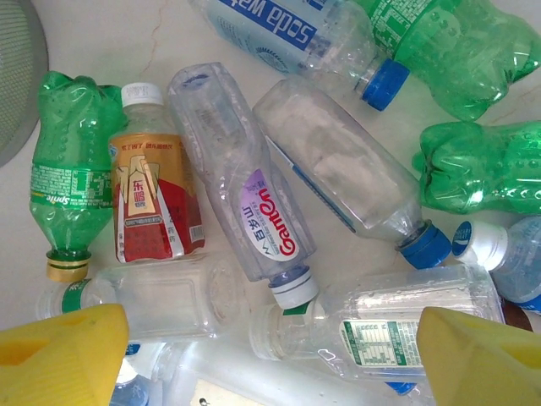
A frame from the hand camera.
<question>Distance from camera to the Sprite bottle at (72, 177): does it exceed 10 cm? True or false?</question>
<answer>true</answer>
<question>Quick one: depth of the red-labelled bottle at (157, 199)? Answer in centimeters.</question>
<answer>23.1 cm</answer>
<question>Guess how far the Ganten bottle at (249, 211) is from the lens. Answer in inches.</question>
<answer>8.7 in</answer>
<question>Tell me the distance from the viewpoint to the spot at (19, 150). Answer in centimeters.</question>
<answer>30.6 cm</answer>
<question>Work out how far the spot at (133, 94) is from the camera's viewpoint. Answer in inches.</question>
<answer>9.8 in</answer>
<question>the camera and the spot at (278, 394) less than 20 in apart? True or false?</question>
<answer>true</answer>
